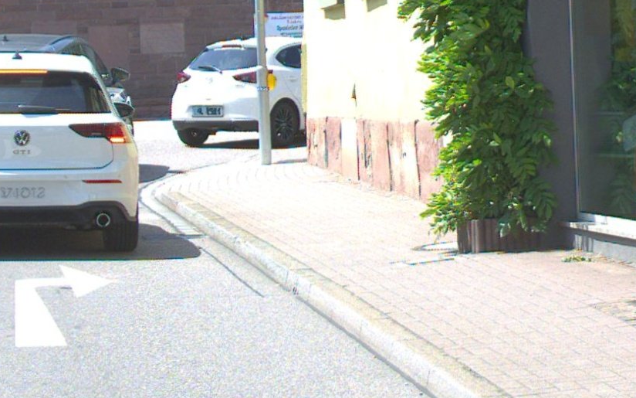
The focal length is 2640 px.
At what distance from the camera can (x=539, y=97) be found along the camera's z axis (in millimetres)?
16271

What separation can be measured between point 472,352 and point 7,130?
7.09 metres

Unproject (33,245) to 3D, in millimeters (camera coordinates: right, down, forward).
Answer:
(-2143, 344, 20020)

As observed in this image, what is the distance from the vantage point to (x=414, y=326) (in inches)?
520

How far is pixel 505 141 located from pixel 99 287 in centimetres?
269

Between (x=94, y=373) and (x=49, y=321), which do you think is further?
(x=49, y=321)

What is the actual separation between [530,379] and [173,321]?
12.8ft

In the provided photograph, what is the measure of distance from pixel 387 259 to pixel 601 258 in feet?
6.13

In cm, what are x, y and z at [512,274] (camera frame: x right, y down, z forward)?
(111, 43, 1515)

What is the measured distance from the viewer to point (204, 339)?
1378cm

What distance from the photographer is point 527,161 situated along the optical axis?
16261mm

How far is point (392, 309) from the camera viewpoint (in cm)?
1402

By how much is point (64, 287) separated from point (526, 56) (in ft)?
10.6

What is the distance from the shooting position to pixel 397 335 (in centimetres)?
1306

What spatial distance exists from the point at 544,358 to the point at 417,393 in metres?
0.59

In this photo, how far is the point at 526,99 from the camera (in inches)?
641

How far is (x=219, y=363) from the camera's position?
41.6 feet

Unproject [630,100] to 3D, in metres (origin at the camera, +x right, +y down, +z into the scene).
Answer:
(1.94, -0.61, 16.32)

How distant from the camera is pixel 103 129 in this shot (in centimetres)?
1854
